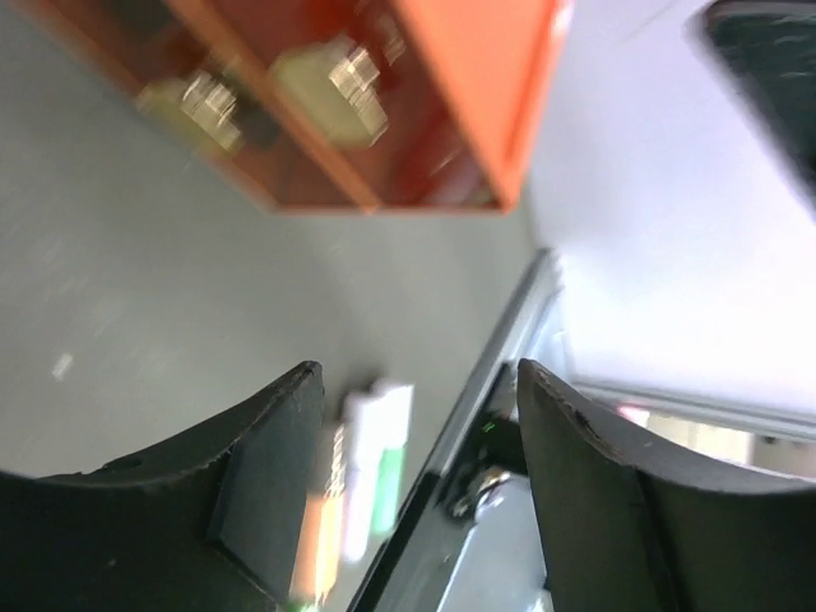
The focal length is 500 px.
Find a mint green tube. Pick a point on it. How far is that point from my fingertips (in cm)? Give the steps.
Where the fingertips would meet: at (417, 371), depth ≈ 14.9 cm
Mint green tube: at (386, 500), depth ≈ 37.3 cm
Ahead = object depth − fingertip depth = 37.3 − 14.9 = 22.4 cm
Right of the fingertips ≈ -2.2 cm
Down from the fingertips ≈ 12.6 cm
Distance = √(ahead² + right² + down²) = √(22.4² + (-2.2)² + 12.6²) = 25.8 cm
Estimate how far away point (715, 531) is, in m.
0.049
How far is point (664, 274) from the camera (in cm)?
68.5
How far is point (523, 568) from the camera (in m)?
0.773
